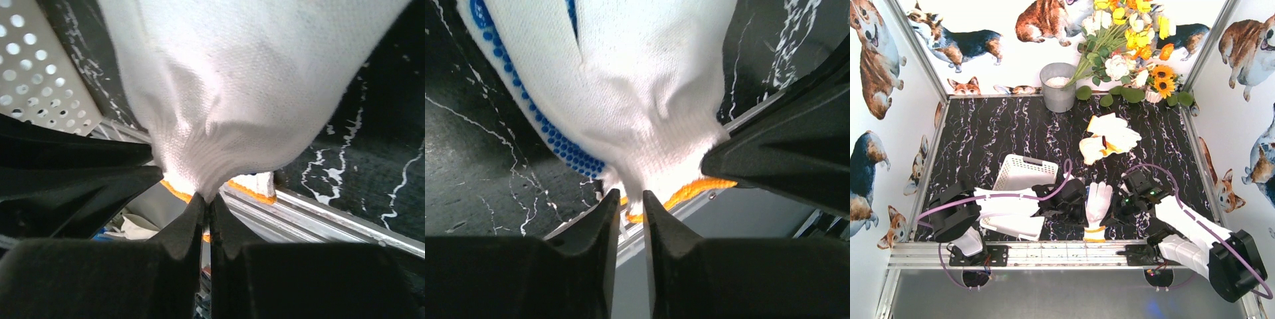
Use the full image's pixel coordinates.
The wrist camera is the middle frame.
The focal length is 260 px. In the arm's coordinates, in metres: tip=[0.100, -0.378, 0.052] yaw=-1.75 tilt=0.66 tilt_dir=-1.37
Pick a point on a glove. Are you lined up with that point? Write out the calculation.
Glove: at (644, 100)
Where the gripper would land if it went straight down: (631, 194)
Error right in the picture: about 0.025 m
Error up in the picture: about 0.043 m
Picture right, in the arm's axes = (cos(yaw), sin(yaw)) = (cos(-1.75), sin(-1.75)) = (-0.178, -0.984)
Picture up, in the arm's axes = (-sin(yaw), cos(yaw)) = (0.984, -0.178)
Move = error right * picture right + error up * picture up = 0.025 * (-0.178, -0.984) + 0.043 * (0.984, -0.178) = (0.038, -0.032) m
New position = tip + move = (0.100, -0.378) + (0.038, -0.032) = (0.138, -0.410) m
Length of the move = sqrt(0.038^2 + (-0.032)^2) = 0.050 m
Lined up (within 0.02 m)? 0.050 >= 0.02, so no
